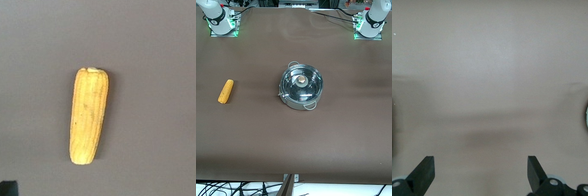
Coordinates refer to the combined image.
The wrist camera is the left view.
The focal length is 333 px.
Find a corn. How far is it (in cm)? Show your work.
Location: (88, 115)
Opposite edges: (82, 164), (93, 68)
Span in the image = √((93 − 82)² + (164 − 68)²) = 97 px
Real span ≈ 15.4 cm
Distance from the camera = focal length × real span / span in the image = 333 × 15.4 / 97 = 52.9 cm
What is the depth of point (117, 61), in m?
0.528
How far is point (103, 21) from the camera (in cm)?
51.7
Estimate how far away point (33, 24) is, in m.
0.520
